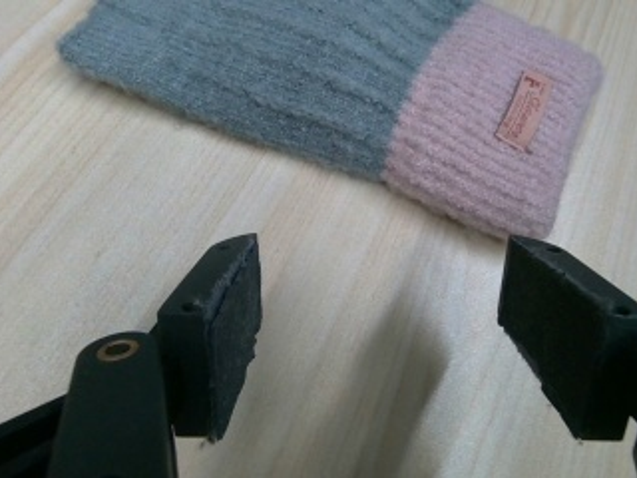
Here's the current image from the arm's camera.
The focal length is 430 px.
1. What's the distance to the point at (x=458, y=383) from the camera position (cm)? Answer in JSON.
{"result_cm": 11.6}
2. How far is the point at (x=458, y=383) located from the point at (x=70, y=180) (cm)? Answer in JSON.
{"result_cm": 12.1}
3. Distance of the point at (x=70, y=180) from the lens (cm)? Answer in JSON.
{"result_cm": 12.3}
4. Need the closer of the point at (x=277, y=437) and the point at (x=110, y=50) to the camera. Answer in JSON.
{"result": "point at (x=277, y=437)"}
5. Which of these is closer to the viewer: the point at (x=522, y=80) or the point at (x=345, y=313)? Answer in JSON.
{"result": "point at (x=345, y=313)"}
